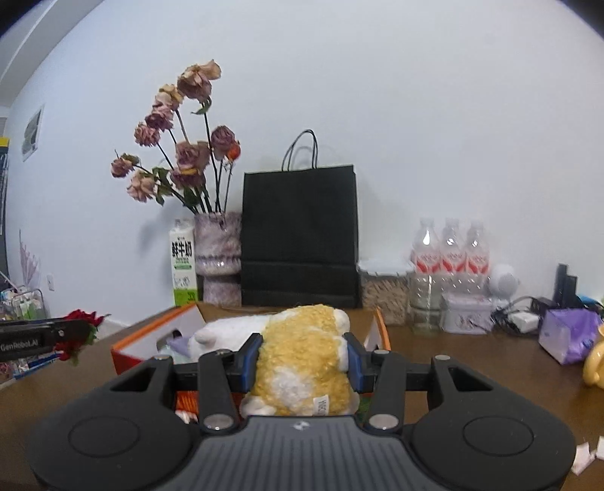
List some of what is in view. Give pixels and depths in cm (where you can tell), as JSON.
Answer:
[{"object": "purple pack", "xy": [566, 334]}, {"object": "yellow-and-white plush toy", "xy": [302, 363], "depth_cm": 11.4}, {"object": "table", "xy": [472, 359], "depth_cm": 39.2}]

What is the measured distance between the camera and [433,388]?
3.09 inches

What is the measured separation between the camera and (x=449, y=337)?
0.49 m

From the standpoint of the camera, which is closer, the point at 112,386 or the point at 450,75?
the point at 112,386

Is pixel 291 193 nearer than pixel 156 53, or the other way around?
pixel 291 193

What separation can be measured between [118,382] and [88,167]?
1.31 metres

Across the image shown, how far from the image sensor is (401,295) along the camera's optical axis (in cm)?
55.5

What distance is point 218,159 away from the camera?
552 millimetres

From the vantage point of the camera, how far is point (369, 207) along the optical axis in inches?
25.59

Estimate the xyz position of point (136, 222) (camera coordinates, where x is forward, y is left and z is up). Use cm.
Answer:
(85.7, 58.5, 17.8)

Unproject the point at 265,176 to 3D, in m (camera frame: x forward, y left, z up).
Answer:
(0.597, 0.083, 0.213)

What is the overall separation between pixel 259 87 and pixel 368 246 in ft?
1.77

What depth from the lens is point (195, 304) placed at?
501 mm

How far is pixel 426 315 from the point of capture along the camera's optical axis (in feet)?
1.70

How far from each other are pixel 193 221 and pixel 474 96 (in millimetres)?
823

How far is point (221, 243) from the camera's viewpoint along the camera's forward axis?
0.64m

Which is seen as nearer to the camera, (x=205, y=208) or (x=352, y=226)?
(x=352, y=226)

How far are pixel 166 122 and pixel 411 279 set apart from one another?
0.62 meters
